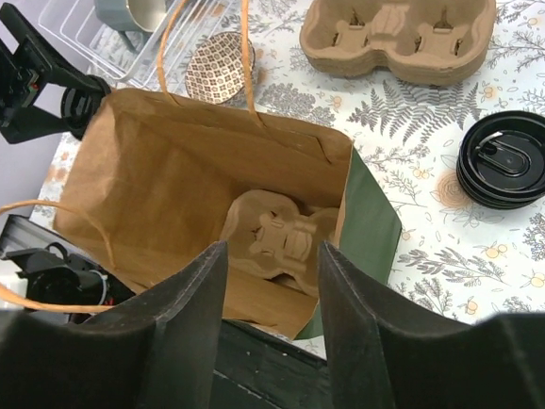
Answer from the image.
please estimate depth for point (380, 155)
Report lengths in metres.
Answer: The depth is 0.464m.
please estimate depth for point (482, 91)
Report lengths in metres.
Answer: The depth is 0.429m.
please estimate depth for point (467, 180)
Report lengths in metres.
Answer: The depth is 0.359m.
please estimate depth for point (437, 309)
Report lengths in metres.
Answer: The depth is 0.400m.
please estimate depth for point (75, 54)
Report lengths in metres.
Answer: The depth is 0.766m.
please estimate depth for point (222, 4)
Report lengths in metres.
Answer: The depth is 0.640m.
